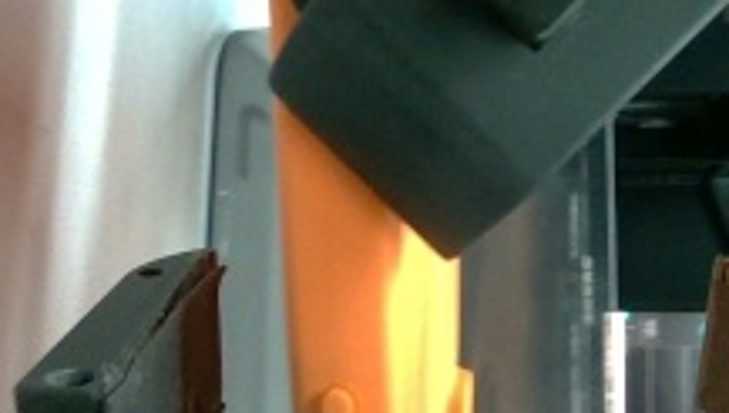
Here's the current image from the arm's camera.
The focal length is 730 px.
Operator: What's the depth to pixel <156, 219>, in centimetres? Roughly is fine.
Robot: 16 centimetres
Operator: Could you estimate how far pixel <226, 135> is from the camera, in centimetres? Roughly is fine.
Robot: 19 centimetres
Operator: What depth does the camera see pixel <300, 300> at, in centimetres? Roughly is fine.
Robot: 7 centimetres
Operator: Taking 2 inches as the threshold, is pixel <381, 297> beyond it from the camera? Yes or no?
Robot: yes
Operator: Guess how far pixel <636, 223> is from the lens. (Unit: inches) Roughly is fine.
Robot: 63 inches
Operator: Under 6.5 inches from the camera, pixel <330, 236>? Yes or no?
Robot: yes
